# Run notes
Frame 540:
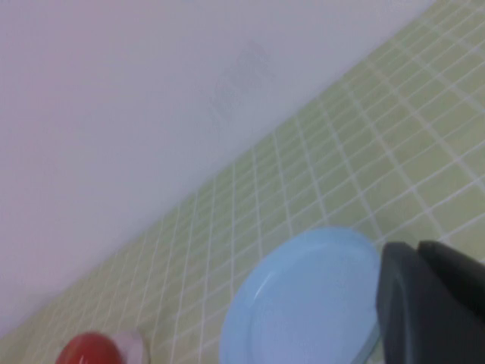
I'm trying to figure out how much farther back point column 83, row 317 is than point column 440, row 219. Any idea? I'd say 405 millimetres.
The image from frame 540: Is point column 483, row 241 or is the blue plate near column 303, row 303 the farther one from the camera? I think the blue plate near column 303, row 303.
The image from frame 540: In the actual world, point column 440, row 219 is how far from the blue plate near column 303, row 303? 153 millimetres or so.
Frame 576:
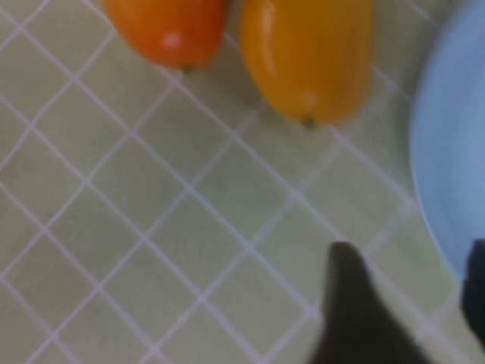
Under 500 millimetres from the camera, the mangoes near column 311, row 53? Yes
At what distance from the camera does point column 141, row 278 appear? Approximately 286 millimetres.
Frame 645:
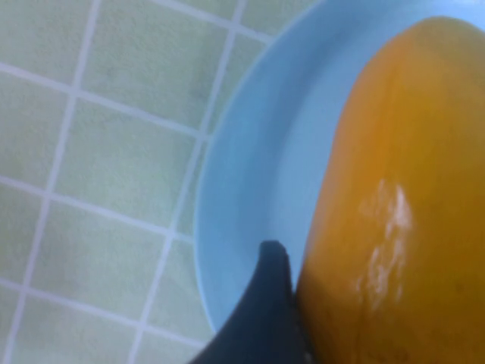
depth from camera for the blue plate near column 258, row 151 Around 177 millimetres.
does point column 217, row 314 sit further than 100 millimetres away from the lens Yes
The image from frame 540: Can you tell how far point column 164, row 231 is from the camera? Its depth is about 836 millimetres.
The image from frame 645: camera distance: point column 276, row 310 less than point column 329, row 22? Yes
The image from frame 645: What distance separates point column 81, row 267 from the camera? The camera is 190 millimetres from point column 81, row 267.
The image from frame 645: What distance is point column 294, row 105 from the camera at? Its depth is about 177 millimetres.
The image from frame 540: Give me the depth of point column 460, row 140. Around 475 millimetres.
